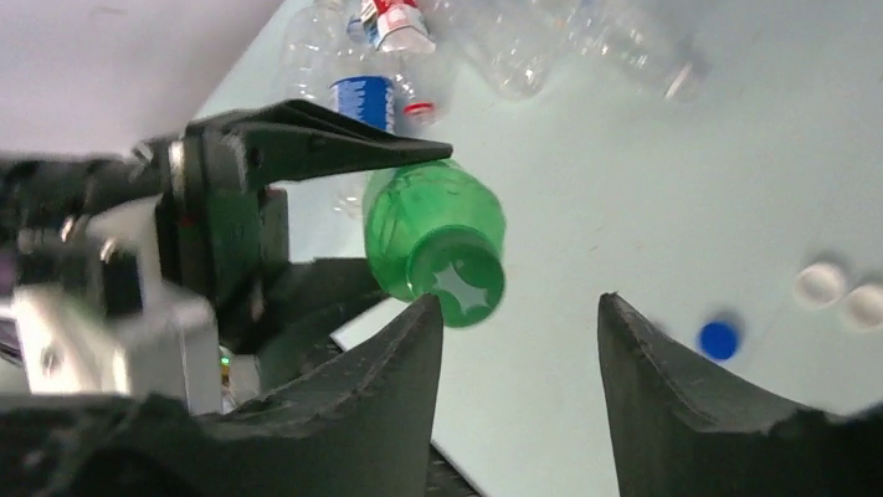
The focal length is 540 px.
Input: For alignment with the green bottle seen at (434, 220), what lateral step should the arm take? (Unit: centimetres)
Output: 3.1 centimetres to the left, roughly.
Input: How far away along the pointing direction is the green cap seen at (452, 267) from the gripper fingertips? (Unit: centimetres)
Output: Approximately 2.0 centimetres.
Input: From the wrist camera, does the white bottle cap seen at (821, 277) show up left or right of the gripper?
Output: I'd say right.
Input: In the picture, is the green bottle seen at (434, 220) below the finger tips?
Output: No.
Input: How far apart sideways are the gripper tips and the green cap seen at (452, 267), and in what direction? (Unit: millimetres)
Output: About 21 millimetres to the left.
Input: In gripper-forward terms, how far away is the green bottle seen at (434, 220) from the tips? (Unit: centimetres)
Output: About 4.7 centimetres along the axis.
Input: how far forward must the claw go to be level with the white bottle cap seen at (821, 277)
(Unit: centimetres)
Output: 14.9 centimetres more.
